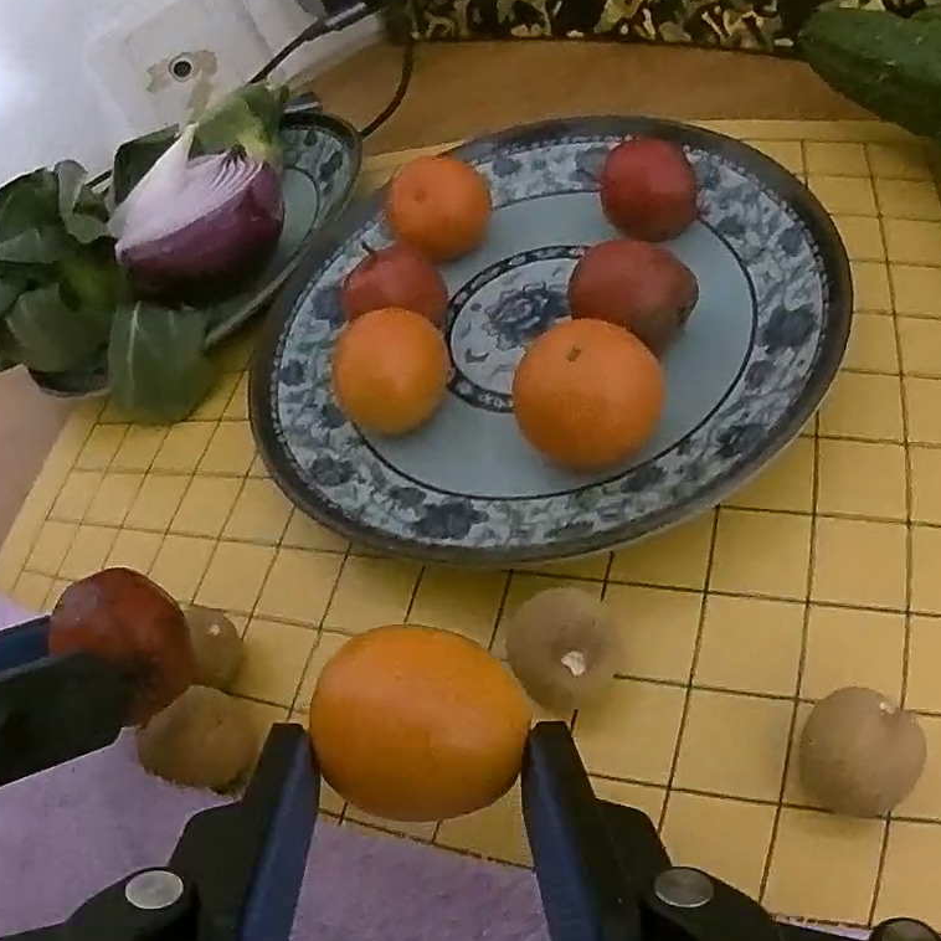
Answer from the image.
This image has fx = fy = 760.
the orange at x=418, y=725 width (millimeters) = 34
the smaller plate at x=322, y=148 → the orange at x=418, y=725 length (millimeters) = 290
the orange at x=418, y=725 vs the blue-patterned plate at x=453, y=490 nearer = orange
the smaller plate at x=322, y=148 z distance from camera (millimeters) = 308
